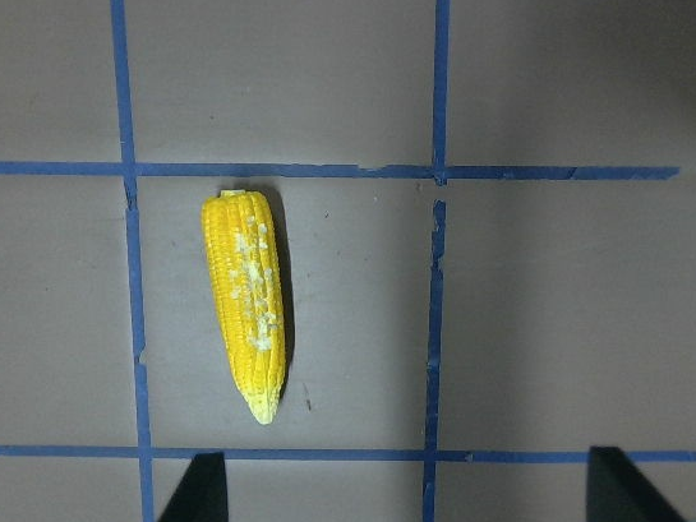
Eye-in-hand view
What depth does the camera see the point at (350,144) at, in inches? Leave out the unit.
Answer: 15.4
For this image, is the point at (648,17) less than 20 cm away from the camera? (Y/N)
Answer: N
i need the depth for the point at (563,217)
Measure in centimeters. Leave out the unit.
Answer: 40.1
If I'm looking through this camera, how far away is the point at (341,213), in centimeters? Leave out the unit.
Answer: 40.2
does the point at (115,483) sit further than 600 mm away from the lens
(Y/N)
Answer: N
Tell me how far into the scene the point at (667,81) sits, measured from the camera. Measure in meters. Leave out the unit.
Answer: 0.380
